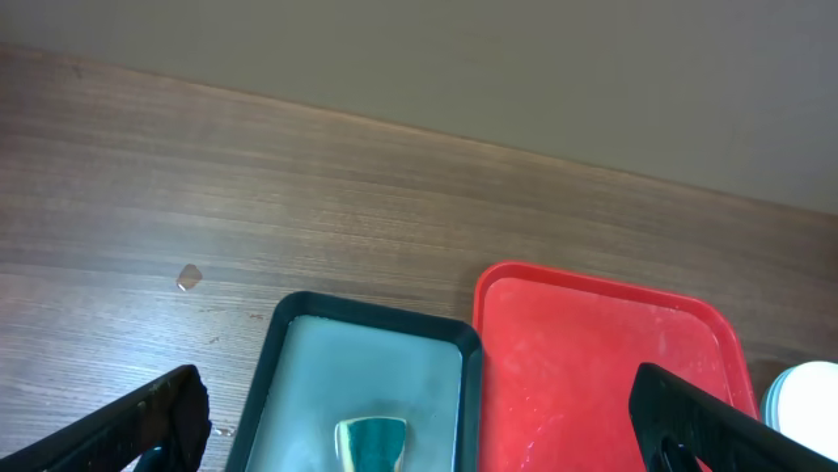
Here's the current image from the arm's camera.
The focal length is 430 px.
Taken left-right from the claw, the dark tray at [318, 306] is located 9.4 cm to the left.
The dark tray at [318, 306] lies ahead of the gripper tips, along the gripper axis, by 25.8 cm.
To center the sponge on the tool axis, the gripper moves 3.8 cm to the left and 21.7 cm down.
The sponge has a depth from the camera of 33.4 cm.
The sideways correction needed to align the end effector with the red tray at [571, 327] is 16.0 cm to the right.
